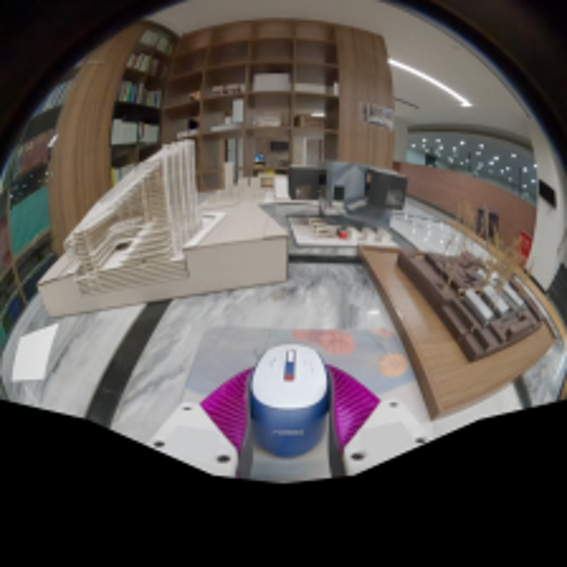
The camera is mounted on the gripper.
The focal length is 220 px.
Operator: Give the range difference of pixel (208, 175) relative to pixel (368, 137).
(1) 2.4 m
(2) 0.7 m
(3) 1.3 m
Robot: (2)
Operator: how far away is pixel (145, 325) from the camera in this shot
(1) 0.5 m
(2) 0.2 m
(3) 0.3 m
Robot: (3)
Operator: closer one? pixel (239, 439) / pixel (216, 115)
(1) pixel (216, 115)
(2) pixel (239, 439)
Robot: (2)
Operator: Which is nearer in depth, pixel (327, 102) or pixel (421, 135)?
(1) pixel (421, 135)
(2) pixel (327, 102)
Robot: (2)
